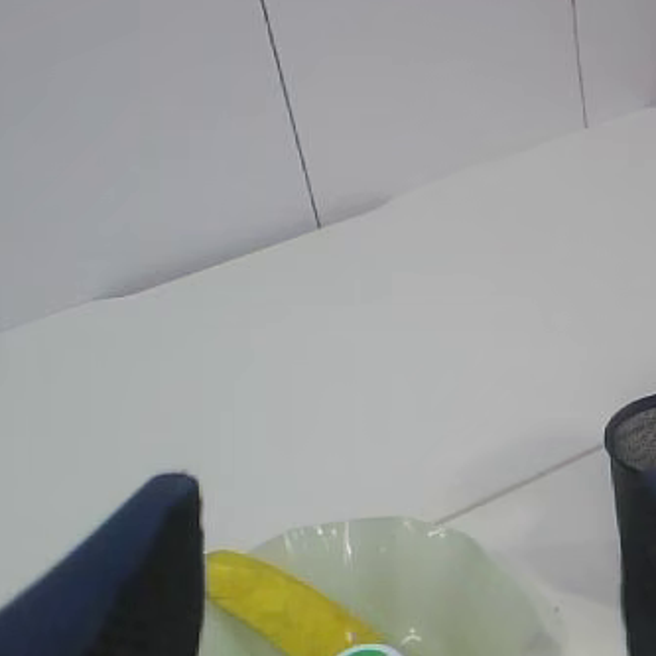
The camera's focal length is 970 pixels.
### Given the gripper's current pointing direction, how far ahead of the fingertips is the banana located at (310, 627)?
324 millimeters

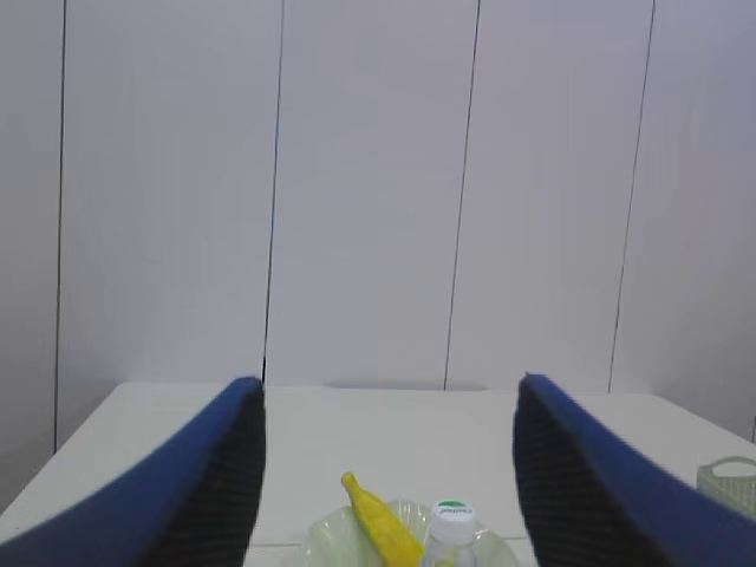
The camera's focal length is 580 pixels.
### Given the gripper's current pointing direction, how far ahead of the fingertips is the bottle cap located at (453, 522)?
201 millimeters

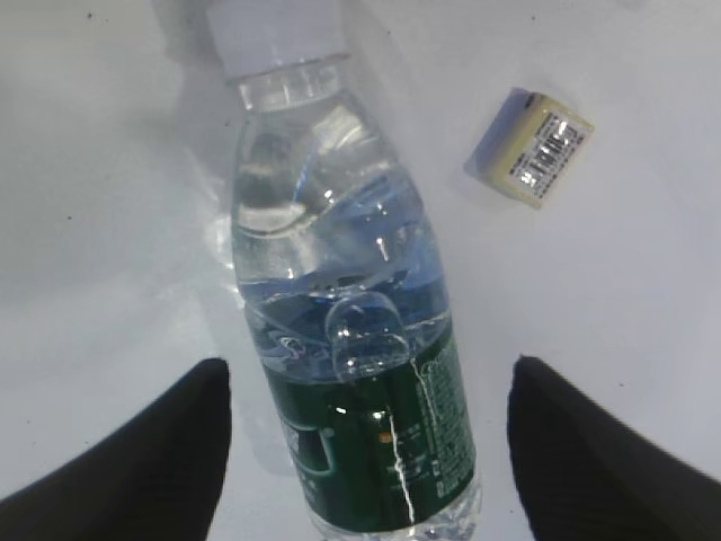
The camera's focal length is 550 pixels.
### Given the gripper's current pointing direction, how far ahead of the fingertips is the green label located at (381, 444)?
23 millimeters

